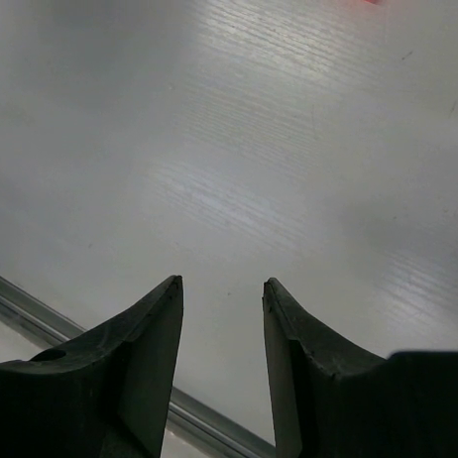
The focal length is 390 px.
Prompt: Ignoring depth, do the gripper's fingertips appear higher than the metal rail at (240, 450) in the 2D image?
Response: yes

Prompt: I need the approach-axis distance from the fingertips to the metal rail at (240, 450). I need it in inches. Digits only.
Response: 0.2

